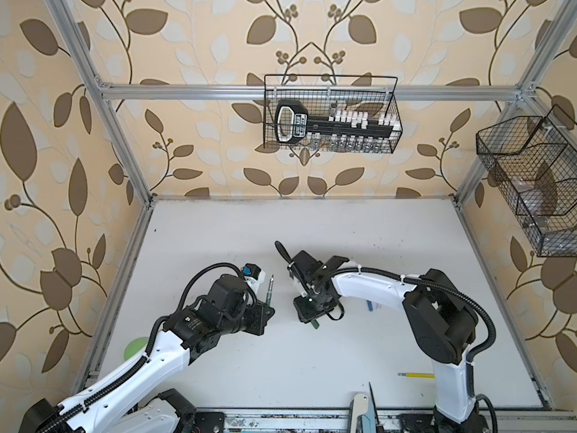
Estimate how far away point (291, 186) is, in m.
1.23
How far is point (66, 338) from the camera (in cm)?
83.4
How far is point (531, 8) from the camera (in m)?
0.79
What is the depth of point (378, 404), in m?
0.79
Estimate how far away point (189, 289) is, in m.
0.71
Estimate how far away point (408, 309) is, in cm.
50.9
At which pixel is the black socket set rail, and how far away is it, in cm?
(336, 130), 85.8 cm
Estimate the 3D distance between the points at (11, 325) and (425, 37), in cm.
114.8
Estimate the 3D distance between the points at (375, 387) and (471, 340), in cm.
35.6
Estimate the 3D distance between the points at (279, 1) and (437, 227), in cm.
83.7
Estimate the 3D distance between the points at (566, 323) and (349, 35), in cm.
88.9
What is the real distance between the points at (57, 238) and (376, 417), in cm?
87.0
